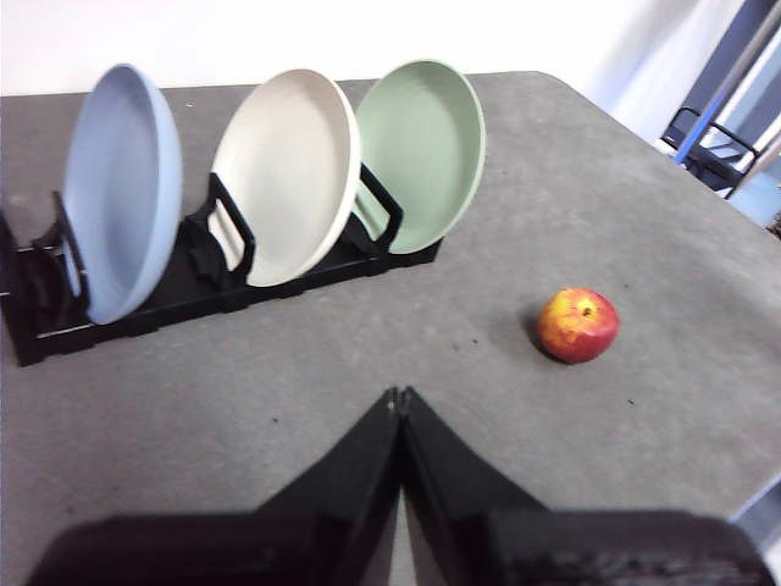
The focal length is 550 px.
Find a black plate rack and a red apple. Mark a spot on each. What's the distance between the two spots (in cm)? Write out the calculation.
Black plate rack: at (184, 287), depth: about 51.4 cm
Red apple: at (580, 325), depth: about 52.6 cm
Difference across the image: about 37.2 cm
Depth difference = 52.6 - 51.4 = 1.2 cm
Distance = sqrt(difference across the image^2 + depth difference^2) = sqrt(37.2^2 + 1.2^2) = 37.2 cm
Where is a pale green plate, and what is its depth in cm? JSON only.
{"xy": [417, 151], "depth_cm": 59.7}
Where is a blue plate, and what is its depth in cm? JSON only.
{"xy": [120, 188], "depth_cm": 46.8}
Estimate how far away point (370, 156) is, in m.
0.626
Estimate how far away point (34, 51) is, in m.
0.639
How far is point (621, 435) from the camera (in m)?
0.522
